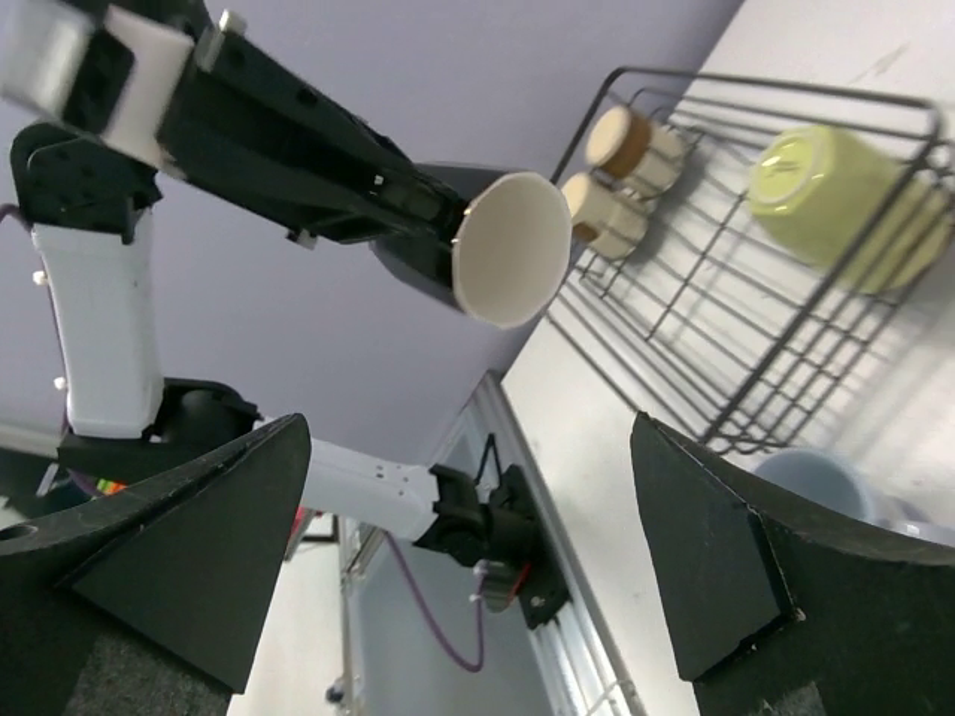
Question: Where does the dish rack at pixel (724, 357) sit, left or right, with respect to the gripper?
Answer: right

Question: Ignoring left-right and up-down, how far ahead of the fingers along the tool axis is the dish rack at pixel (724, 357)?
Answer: 25.8cm

